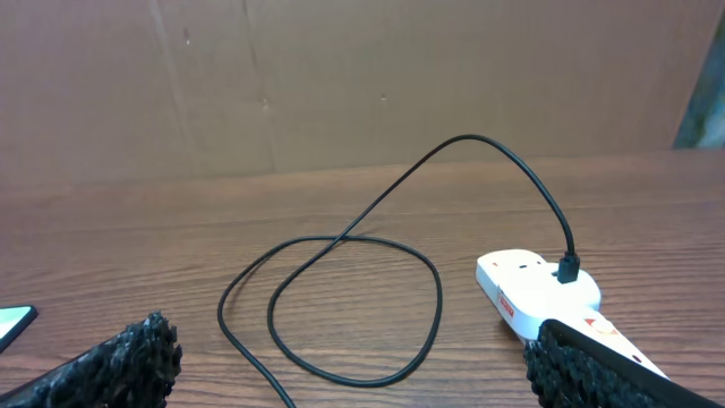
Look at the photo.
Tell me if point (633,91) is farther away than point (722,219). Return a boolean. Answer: True
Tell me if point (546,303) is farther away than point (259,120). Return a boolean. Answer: False
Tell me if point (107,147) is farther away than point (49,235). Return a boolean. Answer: True
